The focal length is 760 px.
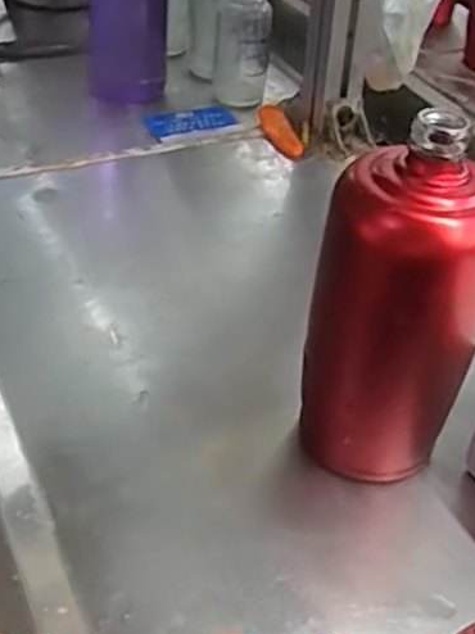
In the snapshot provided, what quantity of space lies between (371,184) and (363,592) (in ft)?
0.642

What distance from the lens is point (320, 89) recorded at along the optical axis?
0.669 m

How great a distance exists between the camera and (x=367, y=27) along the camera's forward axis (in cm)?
65.2

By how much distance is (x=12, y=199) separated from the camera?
594 mm

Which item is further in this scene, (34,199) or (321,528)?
(34,199)

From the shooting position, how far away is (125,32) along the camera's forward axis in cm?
73.4

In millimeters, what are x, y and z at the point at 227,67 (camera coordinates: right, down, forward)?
(-9, -250, 766)

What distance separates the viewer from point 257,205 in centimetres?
70.5

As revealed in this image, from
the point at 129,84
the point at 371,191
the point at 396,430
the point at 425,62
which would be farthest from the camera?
the point at 425,62

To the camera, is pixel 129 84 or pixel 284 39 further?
pixel 284 39

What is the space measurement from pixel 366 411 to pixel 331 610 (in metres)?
0.096

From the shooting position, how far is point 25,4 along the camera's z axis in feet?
2.969

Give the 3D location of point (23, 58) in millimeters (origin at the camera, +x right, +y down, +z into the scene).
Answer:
(-223, -271, 811)

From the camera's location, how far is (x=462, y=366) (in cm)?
36.6

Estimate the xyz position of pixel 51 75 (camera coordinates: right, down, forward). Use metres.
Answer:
(-0.187, -0.245, 0.782)

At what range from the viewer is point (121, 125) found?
0.710 metres

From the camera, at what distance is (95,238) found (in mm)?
629

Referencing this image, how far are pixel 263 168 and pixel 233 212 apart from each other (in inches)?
1.90

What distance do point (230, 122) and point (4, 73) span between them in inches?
9.97

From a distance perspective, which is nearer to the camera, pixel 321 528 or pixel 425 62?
pixel 321 528

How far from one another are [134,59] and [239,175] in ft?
0.576

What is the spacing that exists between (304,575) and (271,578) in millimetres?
17

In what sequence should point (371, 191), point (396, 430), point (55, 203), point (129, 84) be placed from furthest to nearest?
point (129, 84) → point (55, 203) → point (396, 430) → point (371, 191)
